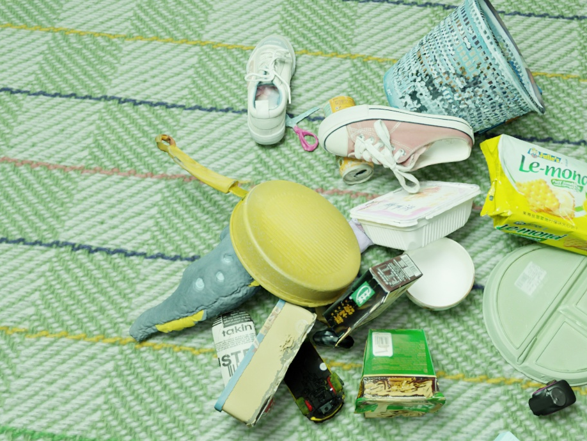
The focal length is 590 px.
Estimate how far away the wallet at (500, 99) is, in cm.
104.2
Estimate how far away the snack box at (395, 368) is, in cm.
81.5
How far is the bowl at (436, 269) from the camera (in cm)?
89.5
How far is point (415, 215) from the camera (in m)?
0.864
